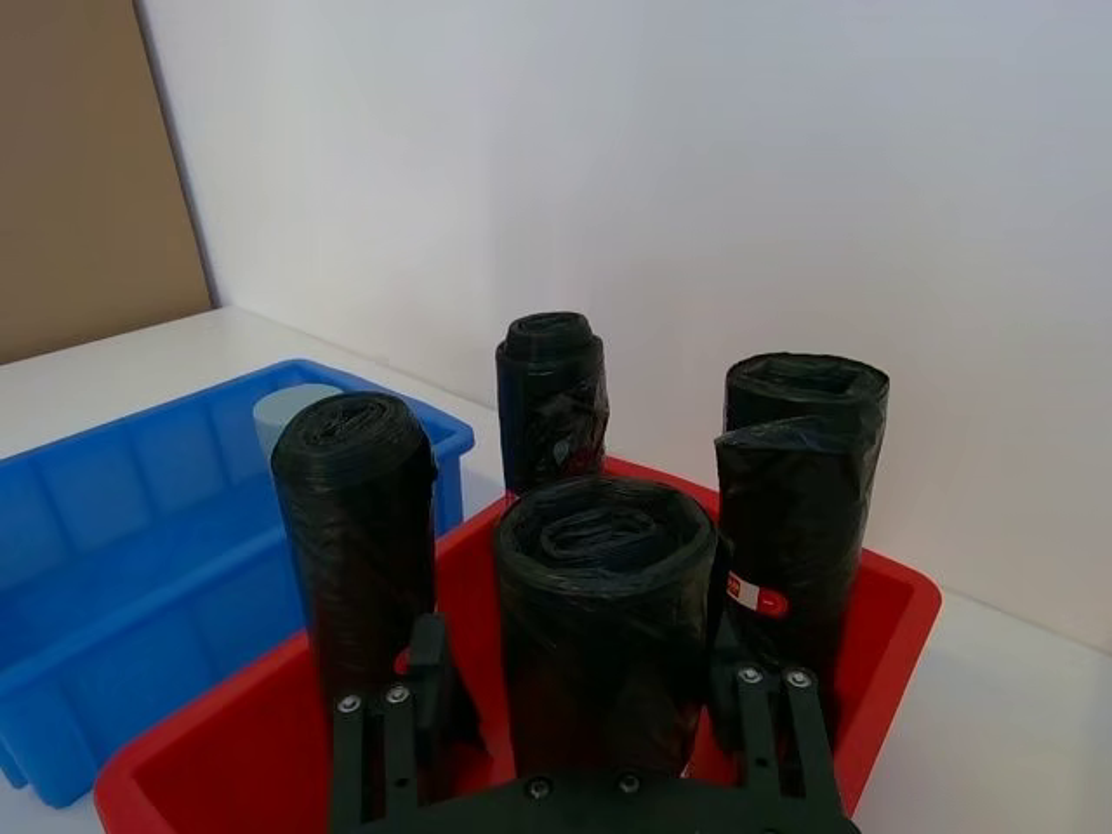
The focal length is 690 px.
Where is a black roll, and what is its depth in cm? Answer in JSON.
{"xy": [603, 560], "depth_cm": 13.7}
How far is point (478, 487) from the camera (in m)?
0.460
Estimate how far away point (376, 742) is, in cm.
13.3
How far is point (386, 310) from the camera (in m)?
0.589
